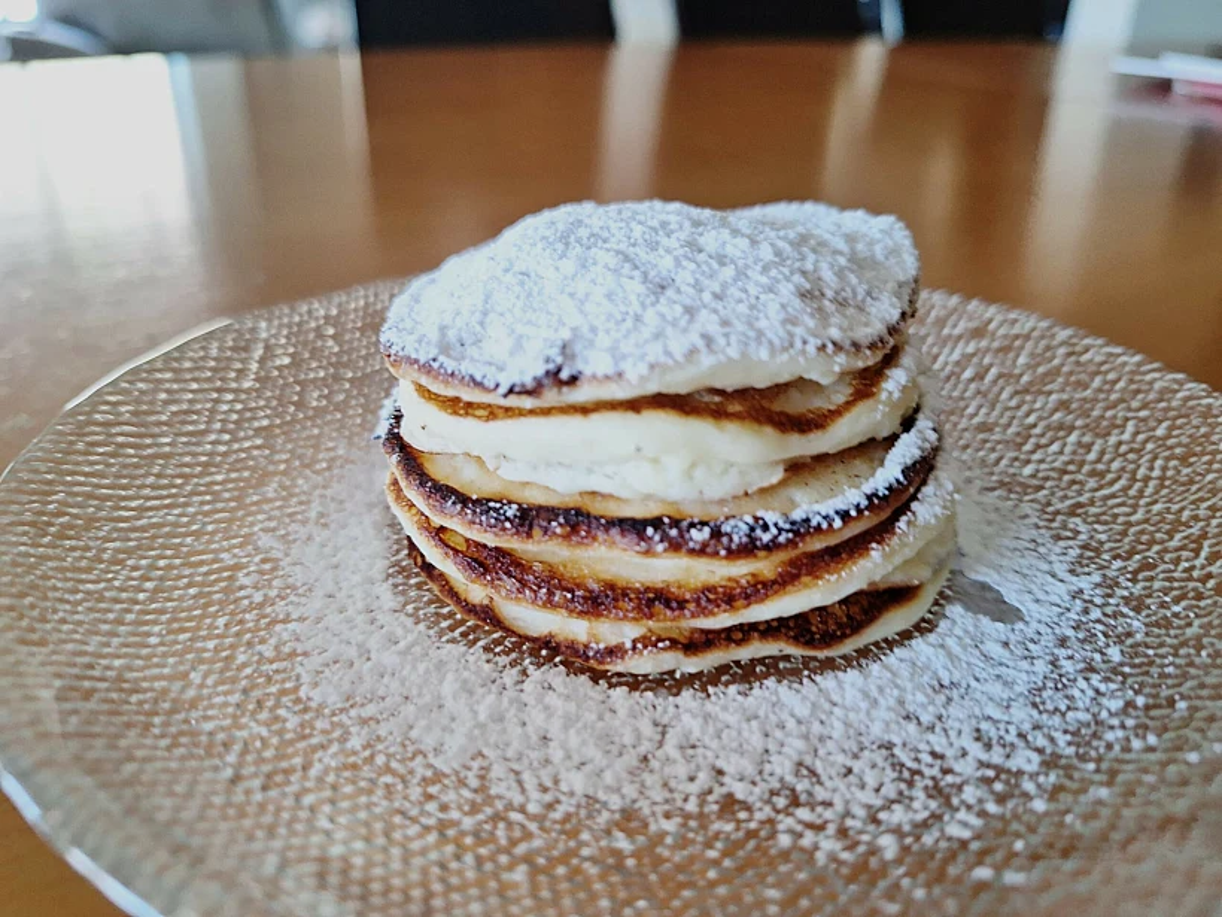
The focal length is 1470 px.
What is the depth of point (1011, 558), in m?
0.276
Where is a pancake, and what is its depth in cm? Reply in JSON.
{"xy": [671, 434], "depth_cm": 23.6}
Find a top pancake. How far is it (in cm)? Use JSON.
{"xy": [654, 304], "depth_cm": 23.9}
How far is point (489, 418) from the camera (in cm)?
24.4
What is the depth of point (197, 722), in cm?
22.6
